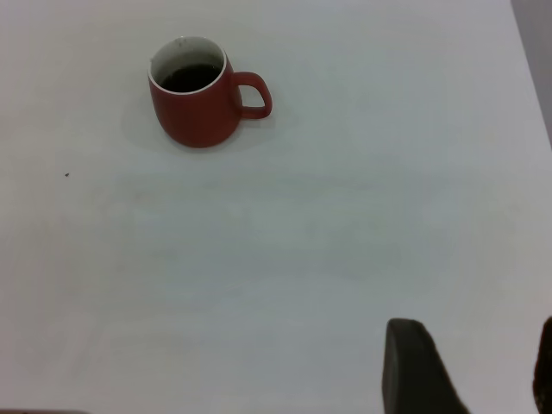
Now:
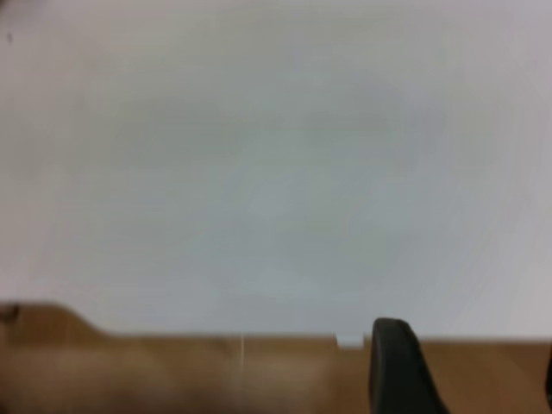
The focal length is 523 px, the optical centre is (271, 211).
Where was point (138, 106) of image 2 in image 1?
[169, 227]
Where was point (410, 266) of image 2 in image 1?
hidden
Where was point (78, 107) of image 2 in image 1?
[115, 228]
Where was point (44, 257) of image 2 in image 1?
[71, 368]
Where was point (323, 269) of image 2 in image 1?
[343, 381]
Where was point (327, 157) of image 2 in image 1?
[342, 271]
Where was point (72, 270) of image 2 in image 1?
[96, 381]
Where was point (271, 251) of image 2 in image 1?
[290, 362]
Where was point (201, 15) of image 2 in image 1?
[227, 152]
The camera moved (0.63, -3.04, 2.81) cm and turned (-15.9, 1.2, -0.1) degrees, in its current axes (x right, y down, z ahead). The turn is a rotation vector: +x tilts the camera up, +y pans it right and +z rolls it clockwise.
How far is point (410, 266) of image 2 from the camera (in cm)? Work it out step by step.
Same point in image 1: hidden, so can't triangulate
Depth by eye ≈ 40.4 cm
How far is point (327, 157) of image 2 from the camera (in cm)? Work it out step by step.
Same point in image 1: (342, 271)
Lens distortion: small
Without the rotation = (342, 271) rotated by (15.9, -1.2, 0.1) degrees = (331, 125)
Parallax in y = 125 − 157 = -32 px
Pixels from centre = 125 − 211 = -86 px
Depth = (focal length × move down − pixels from centre × move ahead) / parallax = (523 × (-3.04) − (-86) × 2.81) / (-32) = (-1589.92 − (-241.66)) / (-32) = -1348.26 / (-32) = 42.1 cm
